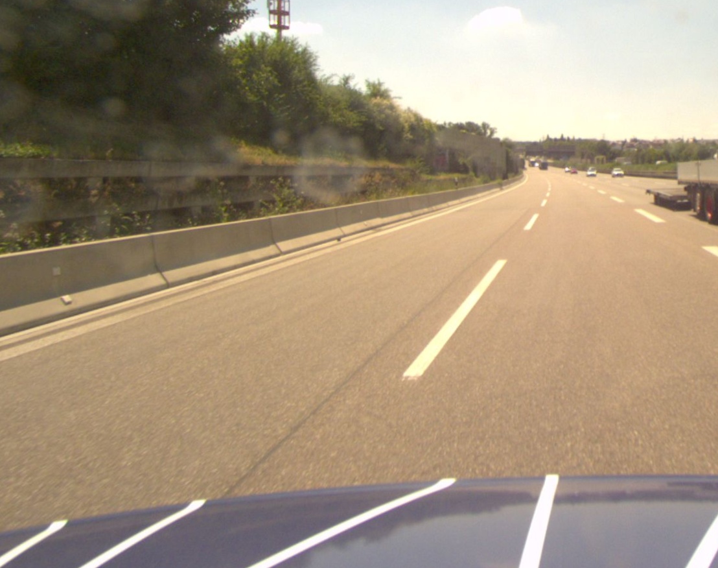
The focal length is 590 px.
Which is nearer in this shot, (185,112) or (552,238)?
(552,238)

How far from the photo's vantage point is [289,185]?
56.6ft

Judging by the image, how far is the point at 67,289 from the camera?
887cm

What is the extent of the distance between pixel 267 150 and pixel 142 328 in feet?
36.1

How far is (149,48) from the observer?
14048mm

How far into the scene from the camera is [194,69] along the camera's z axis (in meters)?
15.6

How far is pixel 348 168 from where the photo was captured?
2133 centimetres

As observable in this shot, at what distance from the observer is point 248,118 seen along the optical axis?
60.4ft

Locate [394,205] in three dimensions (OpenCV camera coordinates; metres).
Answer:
(1.37, -2.73, 21.43)

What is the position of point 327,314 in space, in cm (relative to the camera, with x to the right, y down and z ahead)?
(-28, 35, 802)

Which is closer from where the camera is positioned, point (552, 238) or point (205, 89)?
point (552, 238)

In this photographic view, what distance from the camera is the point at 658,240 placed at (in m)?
12.3

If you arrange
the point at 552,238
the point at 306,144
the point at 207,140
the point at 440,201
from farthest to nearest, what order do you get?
1. the point at 440,201
2. the point at 306,144
3. the point at 207,140
4. the point at 552,238

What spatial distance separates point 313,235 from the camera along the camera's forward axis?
49.9 ft

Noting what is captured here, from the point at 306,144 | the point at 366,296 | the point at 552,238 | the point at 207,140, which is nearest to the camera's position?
the point at 366,296

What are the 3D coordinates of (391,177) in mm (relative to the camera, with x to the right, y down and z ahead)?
(1535, -4616, 26407)

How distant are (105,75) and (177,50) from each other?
6.42ft

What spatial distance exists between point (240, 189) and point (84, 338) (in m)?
7.76

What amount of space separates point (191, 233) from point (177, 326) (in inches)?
204

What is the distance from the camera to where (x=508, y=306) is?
740 cm

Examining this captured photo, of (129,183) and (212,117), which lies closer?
(129,183)

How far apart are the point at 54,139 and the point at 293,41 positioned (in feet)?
36.2

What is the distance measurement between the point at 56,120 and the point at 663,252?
38.3 ft
